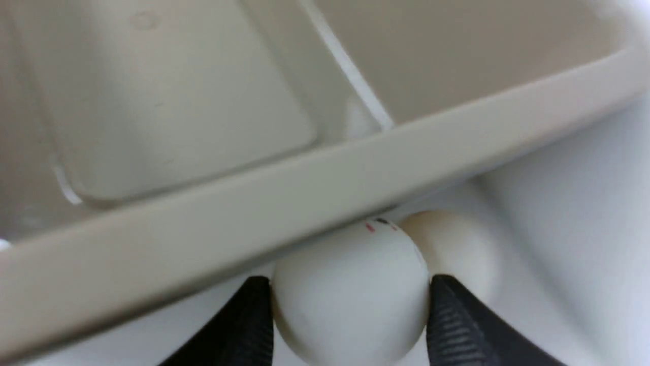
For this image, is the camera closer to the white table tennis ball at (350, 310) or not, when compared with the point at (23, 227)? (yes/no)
Yes.
